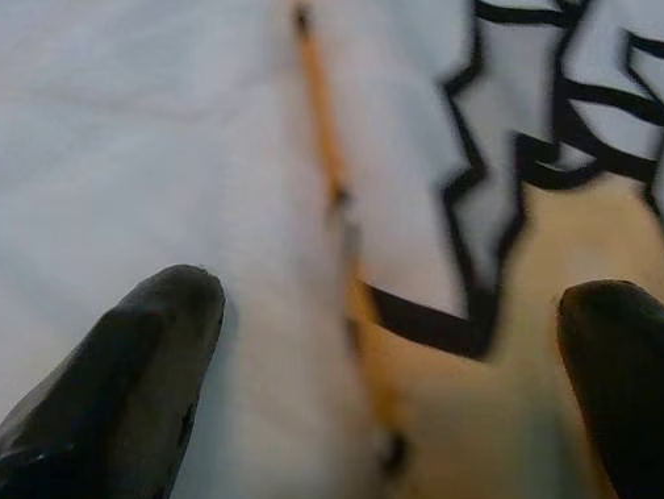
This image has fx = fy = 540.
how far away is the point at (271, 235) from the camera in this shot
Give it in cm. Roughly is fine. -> around 11 centimeters
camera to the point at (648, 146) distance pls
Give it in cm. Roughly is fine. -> around 14 centimeters
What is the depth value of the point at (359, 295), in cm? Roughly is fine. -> around 11 centimeters
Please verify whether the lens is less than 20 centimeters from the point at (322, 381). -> yes
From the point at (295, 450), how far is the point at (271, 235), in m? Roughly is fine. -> around 0.04 meters
